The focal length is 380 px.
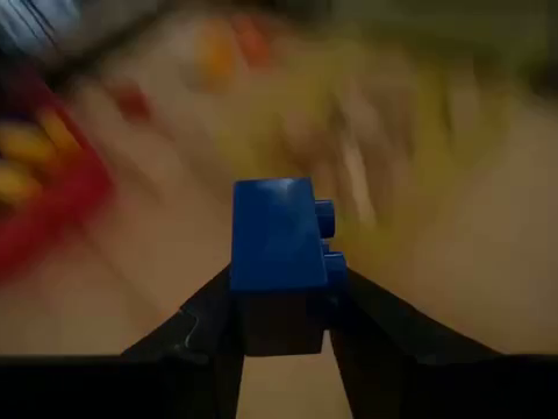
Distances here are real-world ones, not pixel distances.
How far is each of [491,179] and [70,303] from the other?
0.396 m

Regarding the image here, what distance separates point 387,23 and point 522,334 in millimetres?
337

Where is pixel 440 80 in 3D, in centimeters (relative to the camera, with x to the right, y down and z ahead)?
(17.4, -13.9, 42.2)

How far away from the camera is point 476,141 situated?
14.42 inches

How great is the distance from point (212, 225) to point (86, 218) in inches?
5.68

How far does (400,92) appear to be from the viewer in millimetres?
392

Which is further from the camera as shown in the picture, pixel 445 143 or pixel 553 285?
pixel 445 143

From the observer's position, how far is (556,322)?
0.264 meters

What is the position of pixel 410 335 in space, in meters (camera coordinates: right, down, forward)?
(0.023, 0.022, 0.066)

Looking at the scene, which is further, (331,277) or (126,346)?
(126,346)

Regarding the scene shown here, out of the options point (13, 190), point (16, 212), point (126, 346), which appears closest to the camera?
point (126, 346)

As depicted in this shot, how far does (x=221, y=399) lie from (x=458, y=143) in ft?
1.179

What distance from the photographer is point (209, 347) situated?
0.197ft

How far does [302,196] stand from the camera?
0.093 meters

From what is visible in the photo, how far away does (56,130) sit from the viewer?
44.5 cm

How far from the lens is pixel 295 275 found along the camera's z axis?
80 millimetres

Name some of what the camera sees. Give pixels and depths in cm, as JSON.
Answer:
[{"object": "small blue studded brick", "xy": [279, 238], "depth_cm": 8.5}]

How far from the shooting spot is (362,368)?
0.259 feet
